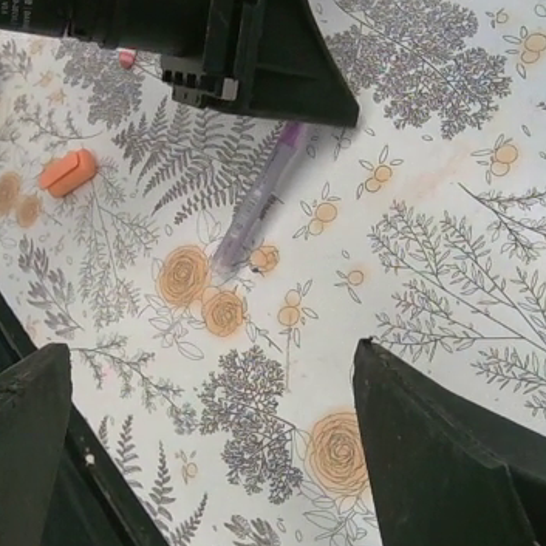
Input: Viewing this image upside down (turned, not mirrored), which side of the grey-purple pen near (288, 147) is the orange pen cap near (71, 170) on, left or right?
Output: right
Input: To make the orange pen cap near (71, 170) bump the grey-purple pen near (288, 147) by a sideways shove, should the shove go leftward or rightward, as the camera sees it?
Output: rightward
